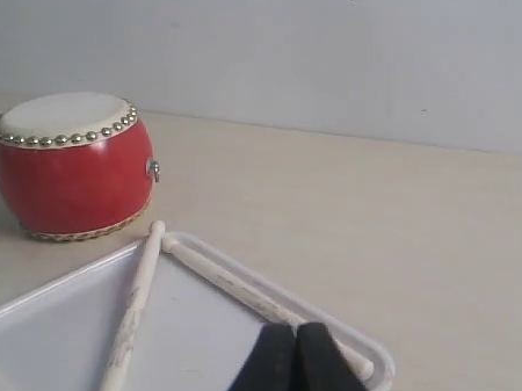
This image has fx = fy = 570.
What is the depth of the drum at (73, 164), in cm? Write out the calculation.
Real size ≈ 13.4 cm
Endpoints: (0, 189), (148, 140)
Apparent size = sqrt((148 - 0)^2 + (189 - 140)^2) = 156 px
Depth = focal length * real size / apparent size = 570 * 13.4 / 156 = 49.0 cm
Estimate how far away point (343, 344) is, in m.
0.40
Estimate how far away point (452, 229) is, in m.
0.53
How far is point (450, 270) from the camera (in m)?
0.47
